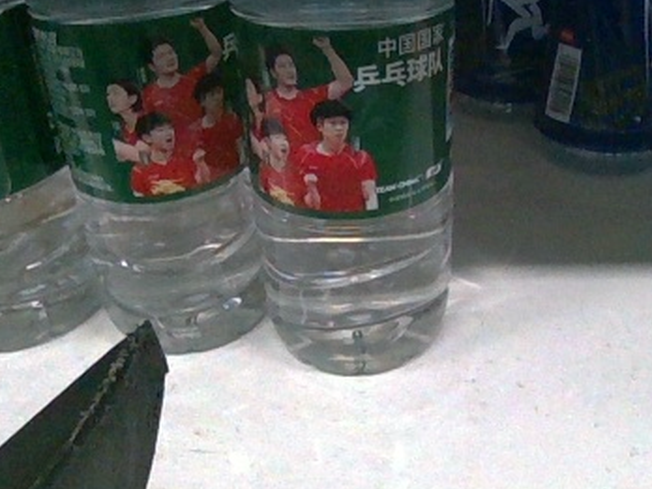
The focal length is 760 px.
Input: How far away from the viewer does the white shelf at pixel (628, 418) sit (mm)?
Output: around 225 millimeters
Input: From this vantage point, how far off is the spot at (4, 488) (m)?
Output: around 0.075 meters
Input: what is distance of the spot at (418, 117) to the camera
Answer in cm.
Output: around 19.9 centimeters
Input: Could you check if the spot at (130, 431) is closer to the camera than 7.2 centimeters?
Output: nope
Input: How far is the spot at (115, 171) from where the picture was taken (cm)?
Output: around 22.1 centimeters
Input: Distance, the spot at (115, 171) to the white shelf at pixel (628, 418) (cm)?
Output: around 16.8 centimeters
